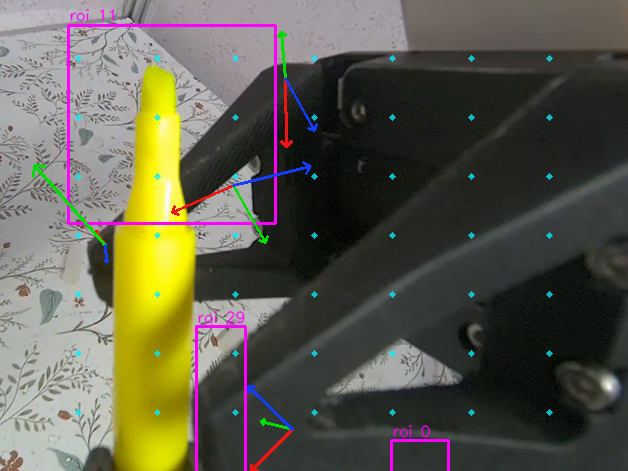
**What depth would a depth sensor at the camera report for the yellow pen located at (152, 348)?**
7.5cm

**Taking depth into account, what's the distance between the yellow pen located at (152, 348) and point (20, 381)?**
29.2cm

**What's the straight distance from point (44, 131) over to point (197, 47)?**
38.9cm

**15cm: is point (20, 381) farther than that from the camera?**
yes

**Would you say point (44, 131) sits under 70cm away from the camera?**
yes

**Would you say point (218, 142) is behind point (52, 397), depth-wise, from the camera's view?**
no

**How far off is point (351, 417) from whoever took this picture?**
7.9cm

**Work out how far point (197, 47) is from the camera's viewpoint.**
75.3cm

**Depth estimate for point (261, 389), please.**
6.4cm

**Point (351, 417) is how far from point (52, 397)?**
30.4cm

